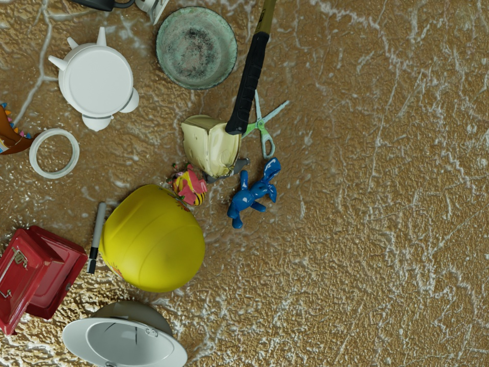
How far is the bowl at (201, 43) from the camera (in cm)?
89.3
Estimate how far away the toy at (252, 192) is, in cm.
104.8
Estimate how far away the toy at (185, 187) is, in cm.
98.2
